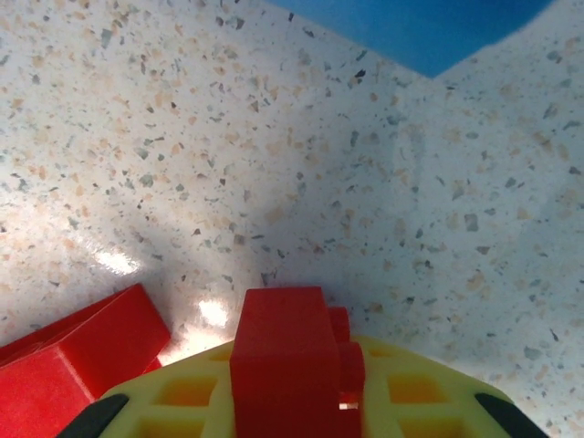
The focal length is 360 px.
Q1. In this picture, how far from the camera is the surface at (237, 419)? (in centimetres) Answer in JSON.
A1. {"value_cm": 6.5}

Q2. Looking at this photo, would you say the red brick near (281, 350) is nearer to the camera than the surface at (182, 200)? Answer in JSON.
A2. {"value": true}

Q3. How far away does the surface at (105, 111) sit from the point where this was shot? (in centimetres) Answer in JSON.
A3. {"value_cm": 9.1}

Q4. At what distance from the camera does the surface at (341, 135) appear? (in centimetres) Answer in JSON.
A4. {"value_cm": 8.6}

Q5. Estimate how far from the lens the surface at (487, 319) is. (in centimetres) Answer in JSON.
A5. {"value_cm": 9.3}

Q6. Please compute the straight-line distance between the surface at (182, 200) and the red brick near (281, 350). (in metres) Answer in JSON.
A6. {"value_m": 0.049}

